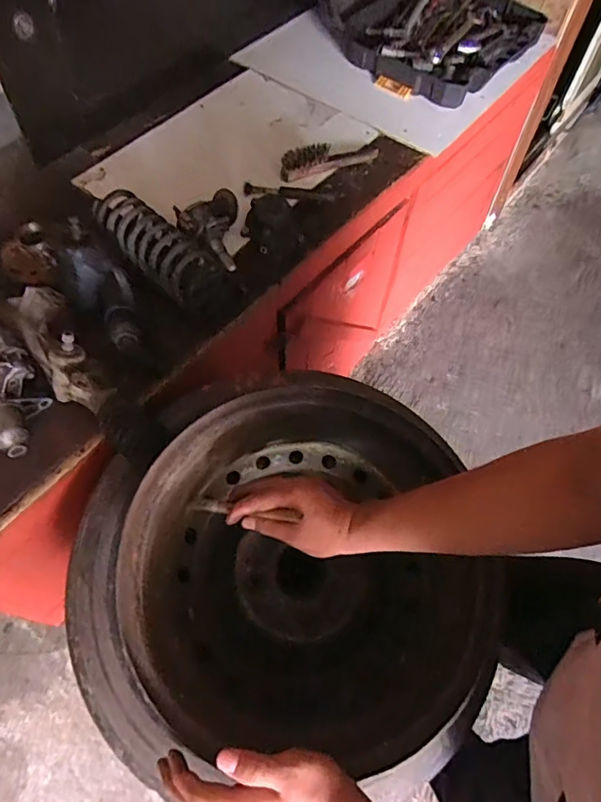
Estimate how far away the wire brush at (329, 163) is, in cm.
99.3
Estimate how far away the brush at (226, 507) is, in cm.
55.1
